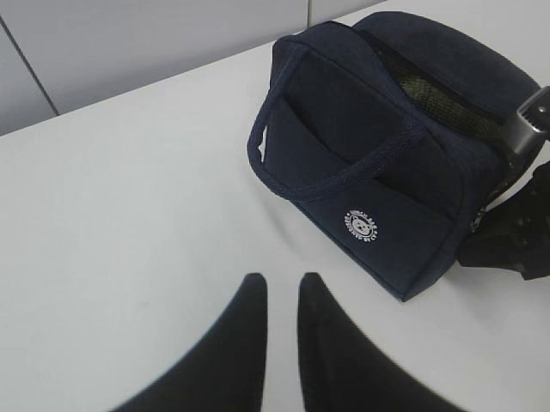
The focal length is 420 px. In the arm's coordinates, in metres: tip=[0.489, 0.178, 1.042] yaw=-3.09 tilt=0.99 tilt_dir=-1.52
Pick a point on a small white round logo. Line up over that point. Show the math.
Small white round logo: pixel (363, 227)
Going straight down, the gripper lands: below the picture
Offset right in the picture ≈ 0.077 m
Offset up in the picture ≈ 0.152 m
Picture right, in the arm's axes = (cos(yaw), sin(yaw)) = (cos(-3.09), sin(-3.09)) = (-0.999, -0.052)
Picture up, in the arm's axes = (-sin(yaw), cos(yaw)) = (0.052, -0.999)
Move = offset right × picture right + offset up × picture up = 0.077 × (-0.999, -0.052) + 0.152 × (0.052, -0.999) = (-0.069, -0.156) m
Target = tip + move = (0.489, 0.178) + (-0.069, -0.156) = (0.420, 0.022) m
Distance to move = √((-0.069)² + (-0.156)²) = 0.171 m
Lined up already (within 0.02 m)? 0.171 ≥ 0.02, so no
